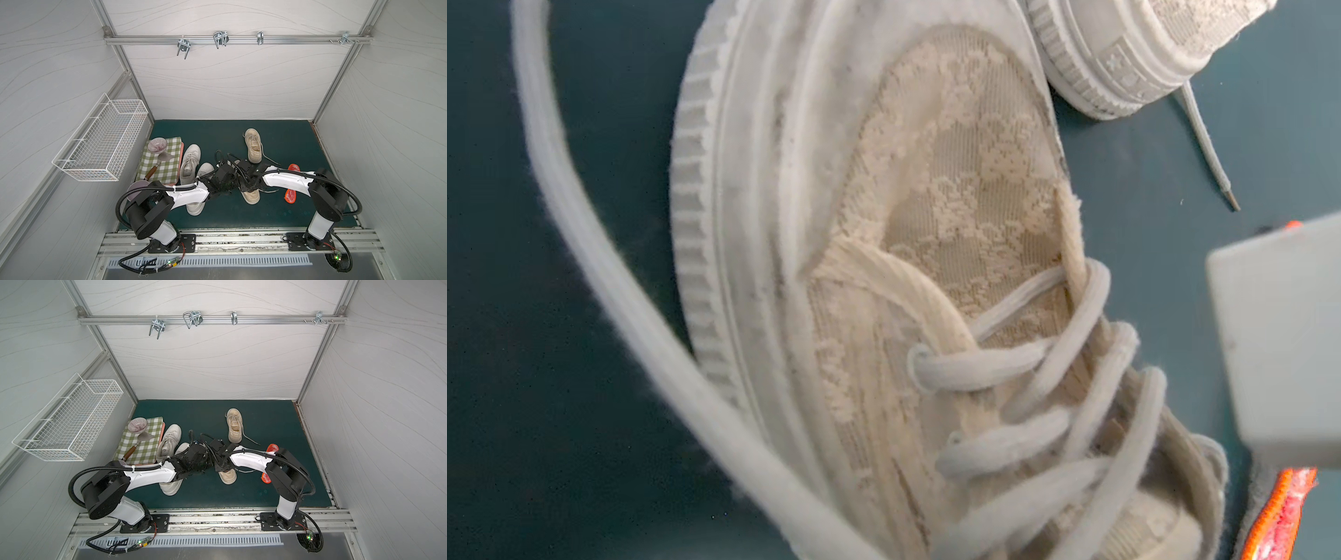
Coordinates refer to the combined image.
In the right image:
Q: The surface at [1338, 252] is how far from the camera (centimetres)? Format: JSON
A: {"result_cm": 5.4}
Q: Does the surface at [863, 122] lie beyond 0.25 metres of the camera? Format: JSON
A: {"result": false}
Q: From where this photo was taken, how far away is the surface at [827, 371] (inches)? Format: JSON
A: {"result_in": 4.1}
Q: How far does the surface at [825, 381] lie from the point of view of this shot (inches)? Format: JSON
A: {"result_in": 4.1}
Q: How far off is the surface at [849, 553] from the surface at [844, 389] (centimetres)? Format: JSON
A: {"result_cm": 3.0}
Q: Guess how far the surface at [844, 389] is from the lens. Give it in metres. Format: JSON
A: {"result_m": 0.104}
